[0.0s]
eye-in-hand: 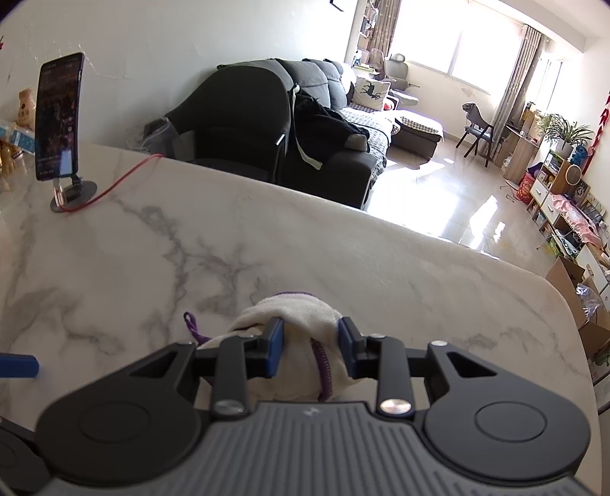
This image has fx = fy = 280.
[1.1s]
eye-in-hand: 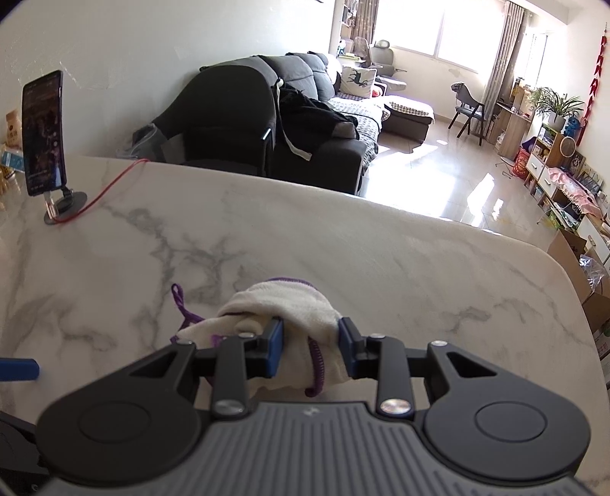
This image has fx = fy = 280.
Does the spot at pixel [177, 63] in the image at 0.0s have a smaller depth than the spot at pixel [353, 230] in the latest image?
No.

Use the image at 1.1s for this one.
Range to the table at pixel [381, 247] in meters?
0.30 m.

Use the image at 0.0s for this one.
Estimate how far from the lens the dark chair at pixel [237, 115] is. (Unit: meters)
0.87 m.

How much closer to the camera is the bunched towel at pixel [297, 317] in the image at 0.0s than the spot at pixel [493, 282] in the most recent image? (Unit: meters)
0.14 m.

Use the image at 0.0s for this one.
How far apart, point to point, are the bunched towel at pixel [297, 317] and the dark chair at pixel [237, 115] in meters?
0.93 m.

